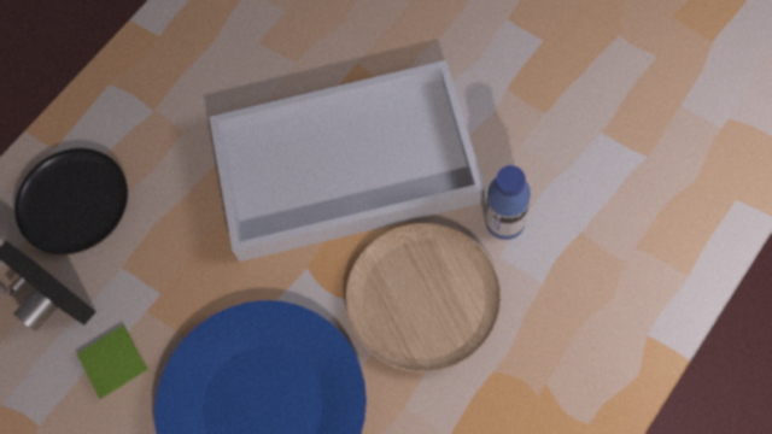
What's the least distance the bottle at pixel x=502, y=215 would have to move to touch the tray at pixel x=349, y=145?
~0.011 m
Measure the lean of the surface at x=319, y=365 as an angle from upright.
~71 degrees
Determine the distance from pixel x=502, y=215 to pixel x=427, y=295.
~0.128 m
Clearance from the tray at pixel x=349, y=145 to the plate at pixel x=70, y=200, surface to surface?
~0.114 m
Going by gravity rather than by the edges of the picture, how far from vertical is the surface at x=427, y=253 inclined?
~90 degrees
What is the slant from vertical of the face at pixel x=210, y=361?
~71 degrees
